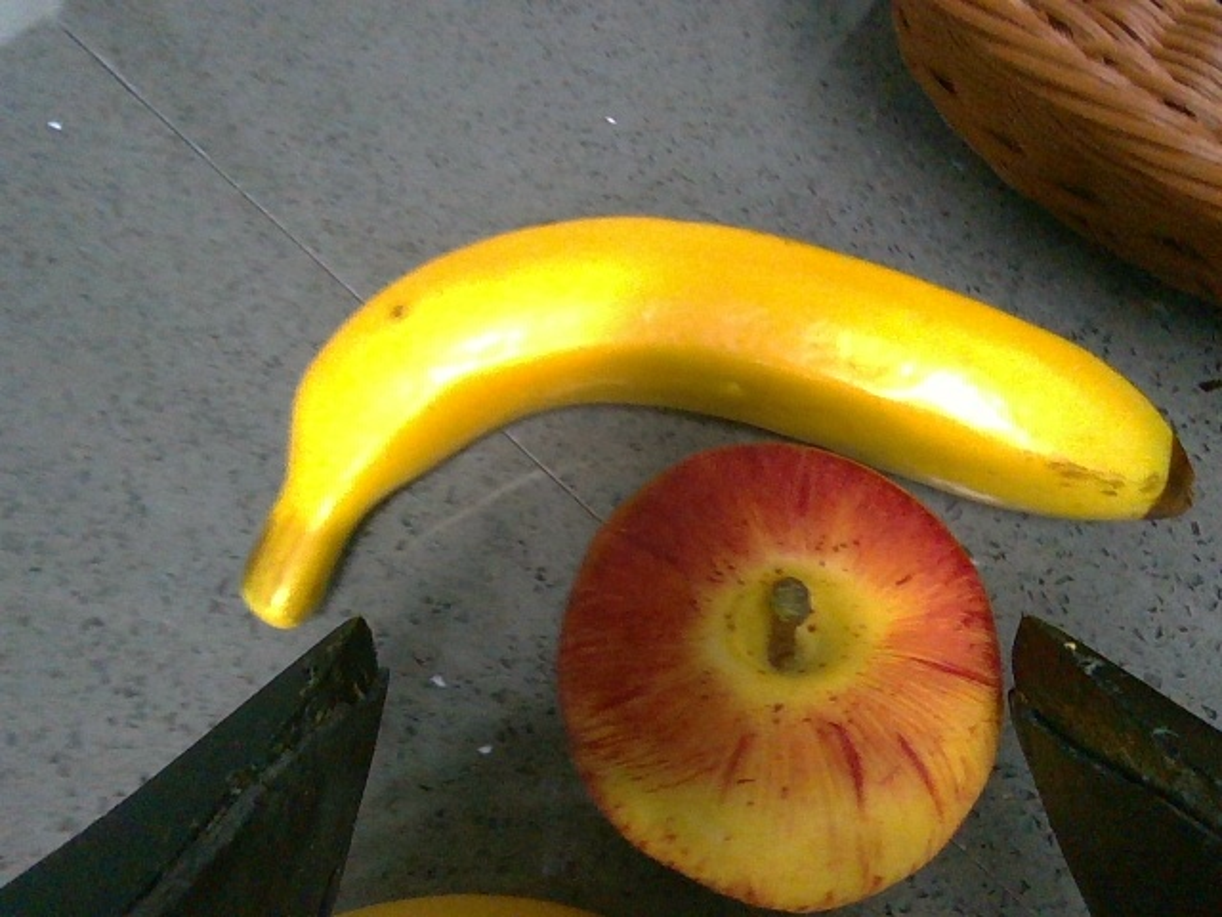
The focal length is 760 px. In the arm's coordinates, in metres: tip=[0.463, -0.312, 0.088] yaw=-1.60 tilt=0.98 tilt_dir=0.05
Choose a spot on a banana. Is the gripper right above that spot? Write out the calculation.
Banana: pixel (846, 354)
Where the gripper would land: (677, 636)
Error right in the image ≈ 0.034 m
Error up in the image ≈ 0.059 m
Image right, in the arm's axes = (cos(yaw), sin(yaw)) = (cos(-1.60), sin(-1.60)) = (-0.029, -1.000)
Image up, in the arm's axes = (-sin(yaw), cos(yaw)) = (1.000, -0.029)
Move = error right · image right + error up · image up = 0.034 · (-0.029, -1.000) + 0.059 · (1.000, -0.029) = (0.058, -0.036) m
Target = tip + move = (0.463, -0.312) + (0.058, -0.036) = (0.521, -0.348) m
Distance to move = √(0.058² + (-0.036)²) = 0.068 m
Lined up (within 0.02 m)? 0.068 ≥ 0.02, so no
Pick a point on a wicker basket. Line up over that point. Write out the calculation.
Wicker basket: pixel (1089, 100)
Where the gripper would land: (677, 636)
Error right in the image ≈ 0.075 m
Error up in the image ≈ 0.093 m
Image right, in the arm's axes = (cos(yaw), sin(yaw)) = (cos(-1.60), sin(-1.60)) = (-0.029, -1.000)
Image up, in the arm's axes = (-sin(yaw), cos(yaw)) = (1.000, -0.029)
Move = error right · image right + error up · image up = 0.075 · (-0.029, -1.000) + 0.093 · (1.000, -0.029) = (0.091, -0.078) m
Target = tip + move = (0.463, -0.312) + (0.091, -0.078) = (0.554, -0.390) m
Distance to move = √(0.091² + (-0.078)²) = 0.120 m
Lined up already (within 0.02 m)? 0.120 ≥ 0.02, so no
